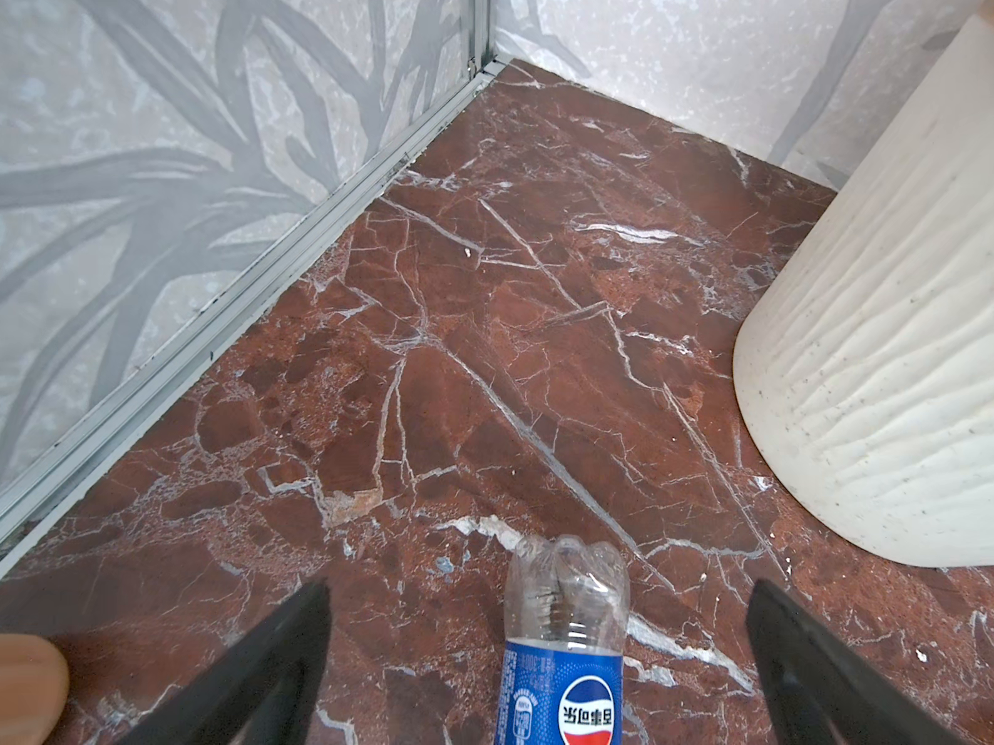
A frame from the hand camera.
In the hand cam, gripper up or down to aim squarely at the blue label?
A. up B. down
B.

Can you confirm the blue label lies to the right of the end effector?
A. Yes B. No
A.

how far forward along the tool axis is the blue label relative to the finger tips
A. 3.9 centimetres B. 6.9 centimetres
A.

